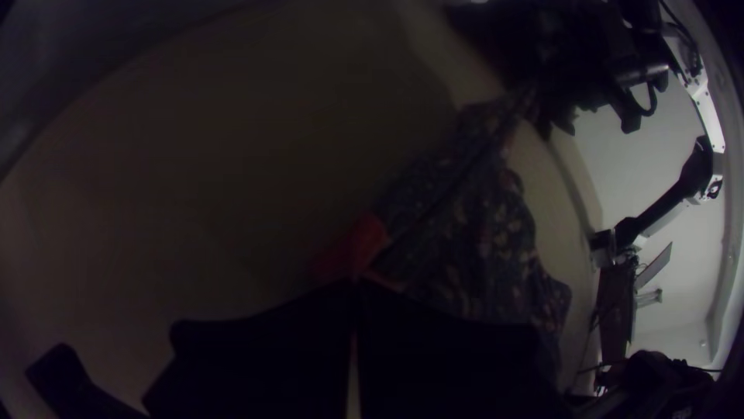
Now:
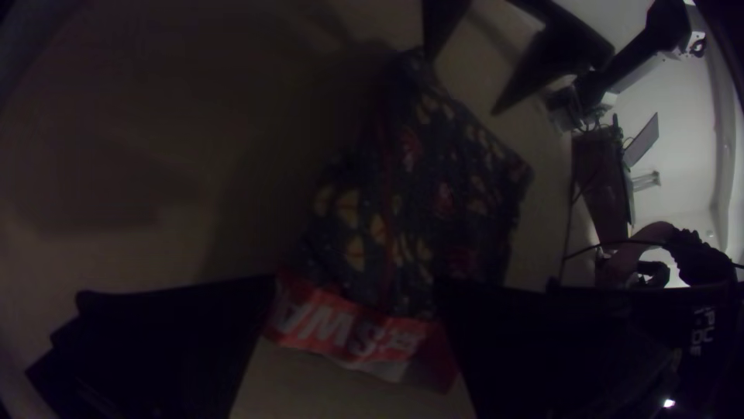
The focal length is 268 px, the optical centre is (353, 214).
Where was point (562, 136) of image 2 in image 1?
[595, 272]
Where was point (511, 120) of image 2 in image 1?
[569, 263]
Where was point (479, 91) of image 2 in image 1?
[556, 239]
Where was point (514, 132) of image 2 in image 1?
[569, 273]
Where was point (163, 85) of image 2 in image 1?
[372, 188]
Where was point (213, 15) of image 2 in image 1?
[410, 124]
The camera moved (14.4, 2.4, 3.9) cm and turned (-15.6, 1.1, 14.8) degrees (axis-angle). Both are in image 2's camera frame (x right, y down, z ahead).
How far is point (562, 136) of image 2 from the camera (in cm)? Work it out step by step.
Match in image 1: (595, 272)
Lens distortion: too large to triangulate
Depth ≈ 39.8 cm
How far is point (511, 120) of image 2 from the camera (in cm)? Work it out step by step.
Match in image 1: (569, 263)
Lens distortion: too large to triangulate
Depth ≈ 31.1 cm
